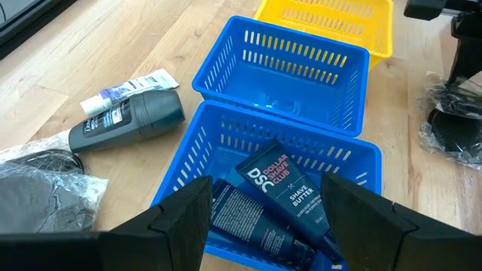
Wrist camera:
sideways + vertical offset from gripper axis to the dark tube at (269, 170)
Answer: 11 mm to the right / 37 mm down
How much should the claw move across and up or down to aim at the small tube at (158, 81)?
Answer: 109 mm to the left / 20 mm up
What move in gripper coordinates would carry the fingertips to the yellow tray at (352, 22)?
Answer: 140 mm to the right / 92 mm up / 273 mm forward
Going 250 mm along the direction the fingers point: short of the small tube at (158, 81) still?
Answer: No
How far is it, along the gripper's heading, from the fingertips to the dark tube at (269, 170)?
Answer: 81 mm
